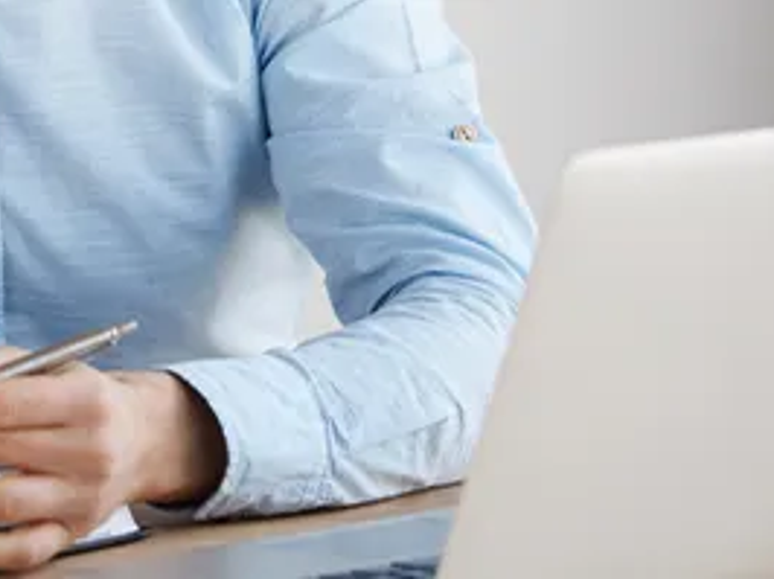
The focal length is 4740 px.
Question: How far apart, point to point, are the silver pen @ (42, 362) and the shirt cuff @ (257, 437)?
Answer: 0.15 m

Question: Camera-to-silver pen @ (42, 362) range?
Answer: 1.96 m

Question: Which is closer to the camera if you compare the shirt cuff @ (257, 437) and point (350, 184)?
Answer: The shirt cuff @ (257, 437)

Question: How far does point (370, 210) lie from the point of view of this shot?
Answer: 2.41 m

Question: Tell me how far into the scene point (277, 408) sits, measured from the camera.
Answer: 2.11 m

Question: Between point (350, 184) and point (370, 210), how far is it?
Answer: 0.02 m

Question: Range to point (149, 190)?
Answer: 2.55 m

